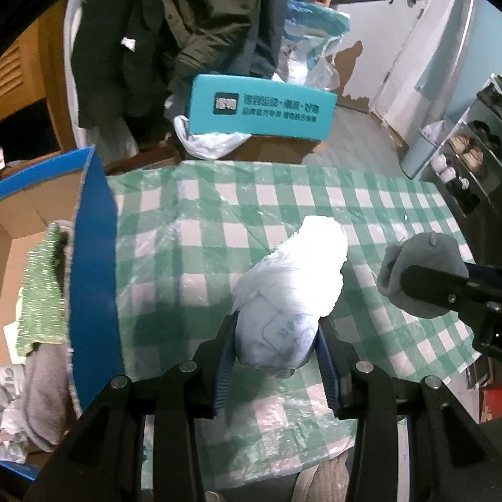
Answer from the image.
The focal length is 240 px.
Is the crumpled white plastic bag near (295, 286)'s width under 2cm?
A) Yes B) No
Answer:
B
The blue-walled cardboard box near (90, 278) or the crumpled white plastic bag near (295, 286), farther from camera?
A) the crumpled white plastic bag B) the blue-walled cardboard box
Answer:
B
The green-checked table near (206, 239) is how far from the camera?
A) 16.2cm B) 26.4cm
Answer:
B
